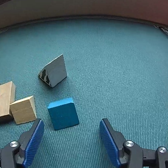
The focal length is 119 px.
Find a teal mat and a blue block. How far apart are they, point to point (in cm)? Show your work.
Teal mat: at (110, 54), depth ≈ 20.2 cm
Blue block: at (63, 113), depth ≈ 12.7 cm
Difference across the image ≈ 11.9 cm
Depth difference = 20.2 − 12.7 = 7.5 cm
Straight-line distance = √(difference across the image² + depth difference²) = √(11.9² + 7.5²) = 14.1 cm
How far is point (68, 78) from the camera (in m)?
0.177
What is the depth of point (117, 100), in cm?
14.4
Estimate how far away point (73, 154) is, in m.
0.110
